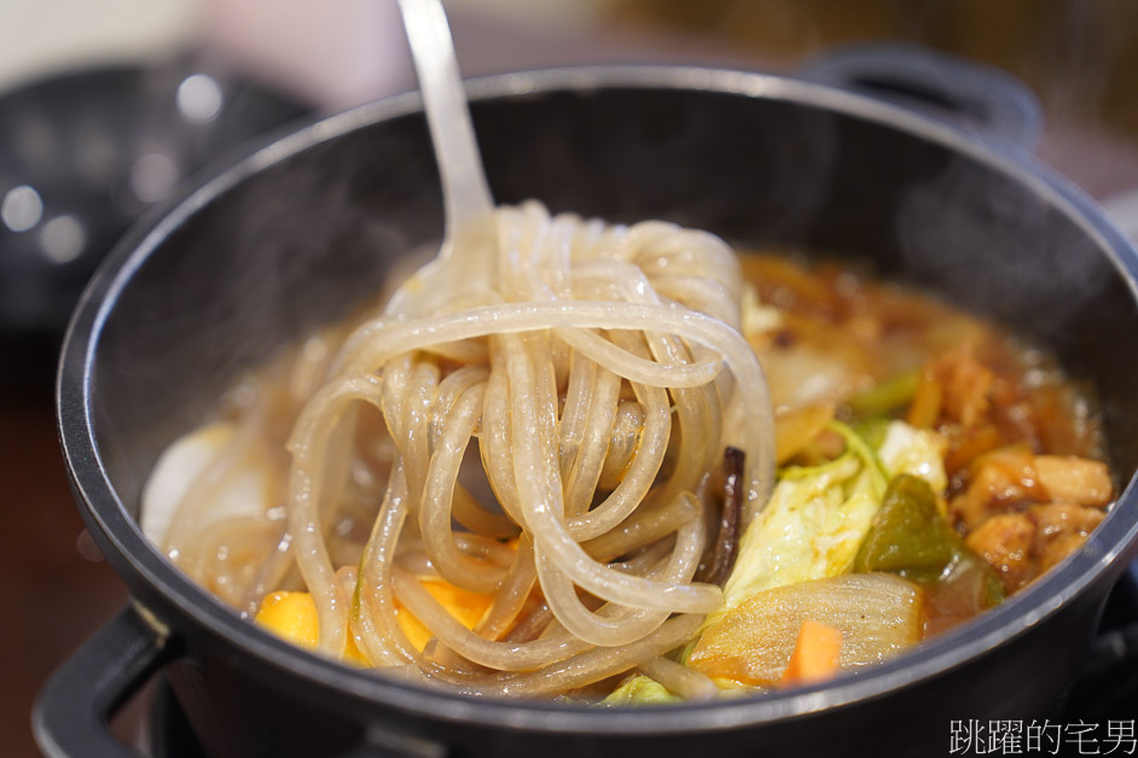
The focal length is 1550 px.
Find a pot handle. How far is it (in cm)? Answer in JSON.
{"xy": [935, 88], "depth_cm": 37.3}
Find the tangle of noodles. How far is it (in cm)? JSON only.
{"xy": [549, 439], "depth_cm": 27.5}
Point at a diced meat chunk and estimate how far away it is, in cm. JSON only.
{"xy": [1008, 547], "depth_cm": 29.4}
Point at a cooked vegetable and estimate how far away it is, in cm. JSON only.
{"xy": [823, 602], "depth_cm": 27.4}
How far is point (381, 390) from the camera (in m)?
0.29
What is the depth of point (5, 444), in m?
0.42
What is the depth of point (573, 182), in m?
0.39
